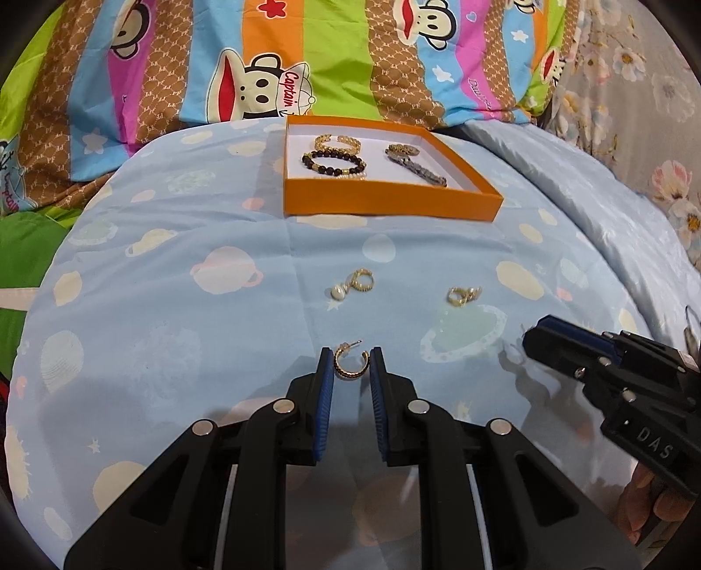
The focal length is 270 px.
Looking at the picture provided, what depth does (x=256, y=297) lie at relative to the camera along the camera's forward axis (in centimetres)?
15.0

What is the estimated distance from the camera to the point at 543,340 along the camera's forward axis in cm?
11.1

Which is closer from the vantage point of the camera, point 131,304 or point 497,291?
point 131,304

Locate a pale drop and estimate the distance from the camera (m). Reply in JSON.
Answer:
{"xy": [352, 283], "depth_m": 0.167}

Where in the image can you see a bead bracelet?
(334,163)

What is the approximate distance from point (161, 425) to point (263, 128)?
1.273 feet

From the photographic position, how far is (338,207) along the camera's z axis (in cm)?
20.5

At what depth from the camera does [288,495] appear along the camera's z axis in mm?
86

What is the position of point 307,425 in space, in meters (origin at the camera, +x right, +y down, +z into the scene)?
(-0.013, 0.043, 0.074)

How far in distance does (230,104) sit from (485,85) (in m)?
0.685

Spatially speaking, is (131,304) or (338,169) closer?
(131,304)

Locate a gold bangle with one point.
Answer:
[337,141]

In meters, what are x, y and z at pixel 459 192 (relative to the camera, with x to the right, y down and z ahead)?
(0.095, -0.081, 0.212)

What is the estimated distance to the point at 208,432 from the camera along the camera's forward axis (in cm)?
6.3

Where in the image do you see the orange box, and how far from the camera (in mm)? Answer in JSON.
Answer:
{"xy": [389, 205], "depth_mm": 212}

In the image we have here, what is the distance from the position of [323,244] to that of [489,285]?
0.127 metres

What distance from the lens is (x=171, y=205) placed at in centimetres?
19.6

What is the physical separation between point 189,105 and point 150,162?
0.215m

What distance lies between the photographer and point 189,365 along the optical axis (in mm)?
116

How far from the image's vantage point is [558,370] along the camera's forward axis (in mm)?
100

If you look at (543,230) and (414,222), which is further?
(543,230)
